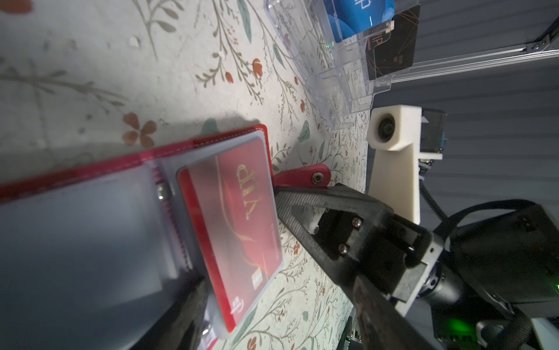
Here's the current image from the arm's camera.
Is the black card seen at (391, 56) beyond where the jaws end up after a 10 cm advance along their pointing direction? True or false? true
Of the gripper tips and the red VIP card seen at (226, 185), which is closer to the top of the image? The red VIP card seen at (226, 185) is nearer the top of the image than the gripper tips.
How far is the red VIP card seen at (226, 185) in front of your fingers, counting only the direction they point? The along-axis distance from the fingertips to the red VIP card seen at (226, 185) works out to 1.9 cm.
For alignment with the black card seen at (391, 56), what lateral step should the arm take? Measured left/right from the fingertips, the black card seen at (391, 56) sits 13.8 cm right.
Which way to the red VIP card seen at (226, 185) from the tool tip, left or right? The side of the gripper that the red VIP card seen at (226, 185) is on is the left.
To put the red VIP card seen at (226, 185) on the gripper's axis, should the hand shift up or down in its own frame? To aim directly at the red VIP card seen at (226, 185), the end effector must shift, in its own frame, up.
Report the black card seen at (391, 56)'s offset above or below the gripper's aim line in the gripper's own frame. In the wrist view, the vertical jog that puts the tool tip in line with the black card seen at (391, 56) is 10.1 cm up.
